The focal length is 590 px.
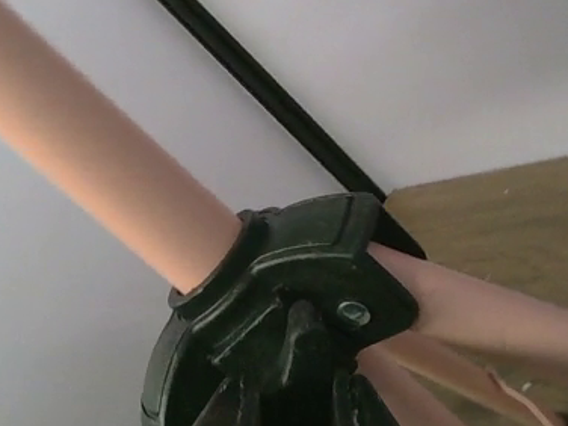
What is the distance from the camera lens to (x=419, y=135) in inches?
27.93

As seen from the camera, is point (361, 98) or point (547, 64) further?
point (361, 98)

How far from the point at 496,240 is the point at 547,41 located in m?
0.190

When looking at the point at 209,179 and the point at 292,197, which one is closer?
the point at 209,179

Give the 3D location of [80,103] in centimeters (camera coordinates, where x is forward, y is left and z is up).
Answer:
(9.4, 3.3, 1.8)

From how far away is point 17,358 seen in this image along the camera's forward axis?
67.5 cm

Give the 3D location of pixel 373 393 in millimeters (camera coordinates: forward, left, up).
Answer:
(85, -13, -26)

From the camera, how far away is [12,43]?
0.090 m

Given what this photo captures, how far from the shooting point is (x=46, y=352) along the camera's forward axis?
689 millimetres

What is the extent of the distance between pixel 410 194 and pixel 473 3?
31.8 cm

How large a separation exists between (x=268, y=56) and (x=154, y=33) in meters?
0.153

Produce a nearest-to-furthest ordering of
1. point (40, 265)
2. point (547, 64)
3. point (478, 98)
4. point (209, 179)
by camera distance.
point (547, 64) < point (478, 98) < point (40, 265) < point (209, 179)

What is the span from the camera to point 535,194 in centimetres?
57.6

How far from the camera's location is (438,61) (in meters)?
0.594

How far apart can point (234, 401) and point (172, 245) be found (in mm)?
30

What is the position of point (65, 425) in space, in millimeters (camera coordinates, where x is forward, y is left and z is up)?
(692, 256, -248)

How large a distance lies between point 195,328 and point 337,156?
762mm

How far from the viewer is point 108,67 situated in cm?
74.4

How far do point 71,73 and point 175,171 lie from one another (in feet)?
0.076

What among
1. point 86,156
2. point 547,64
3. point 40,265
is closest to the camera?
point 86,156

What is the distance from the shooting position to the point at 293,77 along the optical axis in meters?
0.780

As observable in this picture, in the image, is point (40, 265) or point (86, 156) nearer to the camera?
point (86, 156)

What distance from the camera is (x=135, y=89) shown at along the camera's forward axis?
0.758 meters
